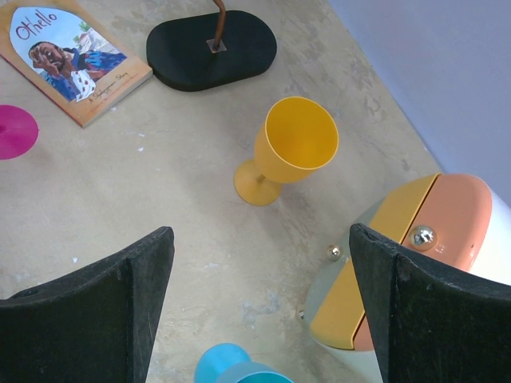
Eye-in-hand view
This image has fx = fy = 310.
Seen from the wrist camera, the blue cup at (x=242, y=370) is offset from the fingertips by 0.6 in to the left.
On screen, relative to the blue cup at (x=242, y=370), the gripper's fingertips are higher.
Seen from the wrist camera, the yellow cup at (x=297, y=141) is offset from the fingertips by 1.8 in to the right.
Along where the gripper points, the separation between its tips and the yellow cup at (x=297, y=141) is 8.4 in.
